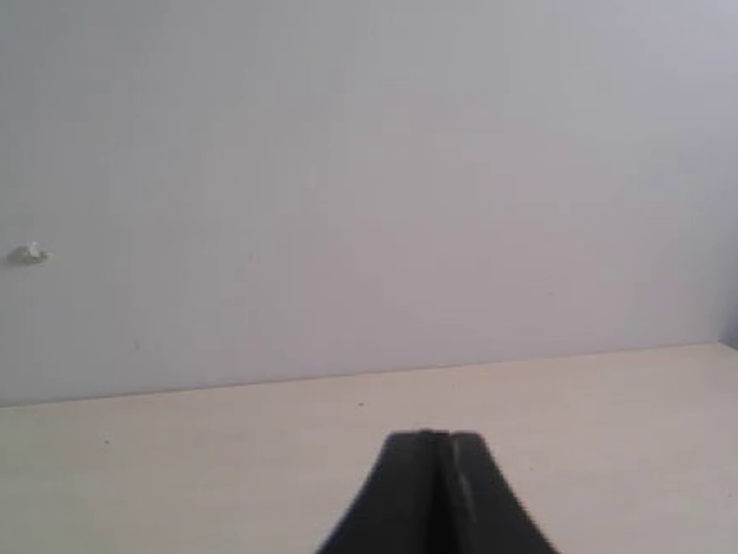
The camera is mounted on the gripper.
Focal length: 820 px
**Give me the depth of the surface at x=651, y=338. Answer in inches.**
39.3 in.

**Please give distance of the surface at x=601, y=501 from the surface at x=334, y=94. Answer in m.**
They're about 0.394 m apart.

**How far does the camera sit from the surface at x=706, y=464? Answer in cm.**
I'd say 73.7 cm.

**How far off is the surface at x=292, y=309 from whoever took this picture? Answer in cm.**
That's 75.7 cm.

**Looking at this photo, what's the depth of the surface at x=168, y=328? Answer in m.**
Maybe 0.708 m.

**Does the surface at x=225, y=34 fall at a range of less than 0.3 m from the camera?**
nope

